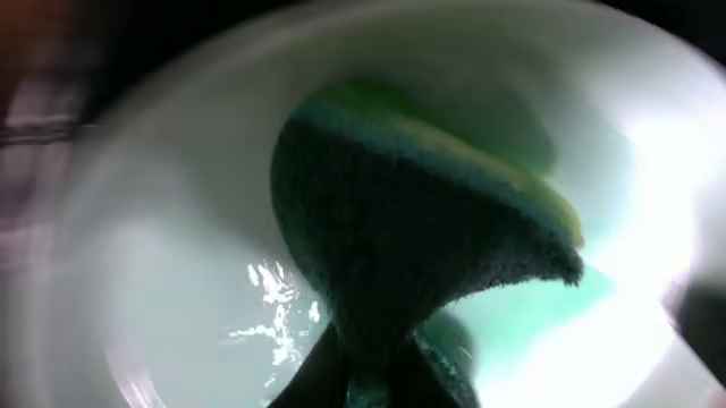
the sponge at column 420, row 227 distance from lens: 7.8 cm
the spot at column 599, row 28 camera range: 8.0 cm
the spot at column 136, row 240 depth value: 9.4 cm
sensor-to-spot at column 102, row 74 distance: 7.6 cm
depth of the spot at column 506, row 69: 8.3 cm
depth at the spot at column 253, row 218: 9.5 cm
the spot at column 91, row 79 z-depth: 7.7 cm
